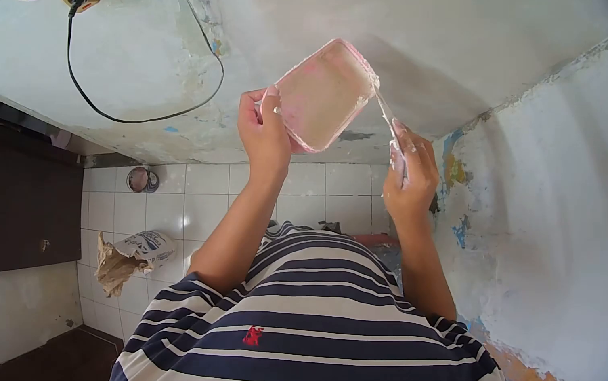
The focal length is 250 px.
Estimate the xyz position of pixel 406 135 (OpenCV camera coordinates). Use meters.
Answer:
(0.133, -0.070, 0.296)

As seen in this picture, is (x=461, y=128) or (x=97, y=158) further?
(x=97, y=158)

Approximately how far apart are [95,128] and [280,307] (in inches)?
39.97

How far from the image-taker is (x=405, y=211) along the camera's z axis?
32.0cm

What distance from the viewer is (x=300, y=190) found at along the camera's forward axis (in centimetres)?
153.0

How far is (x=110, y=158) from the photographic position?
1433 millimetres

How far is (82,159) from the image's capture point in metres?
1.390

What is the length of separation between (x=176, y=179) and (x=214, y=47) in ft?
4.144

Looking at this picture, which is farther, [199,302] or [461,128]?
[461,128]

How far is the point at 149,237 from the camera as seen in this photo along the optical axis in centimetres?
118.8

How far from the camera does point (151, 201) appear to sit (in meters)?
1.426

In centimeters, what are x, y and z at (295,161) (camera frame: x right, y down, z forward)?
(-4.9, -17.4, 149.3)

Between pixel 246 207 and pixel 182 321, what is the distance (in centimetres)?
17.3

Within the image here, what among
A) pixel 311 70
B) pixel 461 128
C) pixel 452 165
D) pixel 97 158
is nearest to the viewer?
pixel 311 70

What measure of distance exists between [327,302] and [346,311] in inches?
1.00

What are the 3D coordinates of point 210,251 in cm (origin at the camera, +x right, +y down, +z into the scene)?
(-13.8, 9.1, 34.3)

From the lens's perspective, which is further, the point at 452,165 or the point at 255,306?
the point at 452,165

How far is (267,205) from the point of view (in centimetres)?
34.4

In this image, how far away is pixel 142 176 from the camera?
1335mm

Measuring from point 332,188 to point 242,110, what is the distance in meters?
1.219

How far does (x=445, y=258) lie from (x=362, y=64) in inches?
35.81

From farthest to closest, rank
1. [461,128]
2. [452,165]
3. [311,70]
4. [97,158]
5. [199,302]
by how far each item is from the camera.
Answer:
[97,158] → [452,165] → [461,128] → [311,70] → [199,302]

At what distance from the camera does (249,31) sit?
14.96 inches
